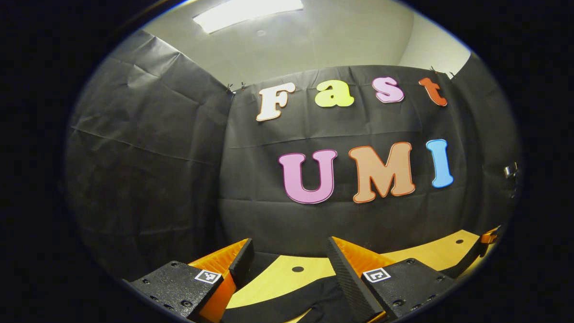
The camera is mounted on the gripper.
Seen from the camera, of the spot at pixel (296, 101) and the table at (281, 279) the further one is the spot at pixel (296, 101).
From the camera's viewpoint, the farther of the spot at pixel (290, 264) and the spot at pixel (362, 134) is the spot at pixel (362, 134).
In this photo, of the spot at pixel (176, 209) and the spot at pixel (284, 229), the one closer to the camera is the spot at pixel (176, 209).
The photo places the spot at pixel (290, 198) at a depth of 74.2 cm.
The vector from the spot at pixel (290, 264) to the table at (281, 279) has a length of 13.8 cm.
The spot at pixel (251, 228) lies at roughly 76.8 cm from the camera.
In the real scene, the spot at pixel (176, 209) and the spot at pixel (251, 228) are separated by 42.8 cm, point to point.
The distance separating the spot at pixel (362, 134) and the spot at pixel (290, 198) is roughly 51.1 cm.
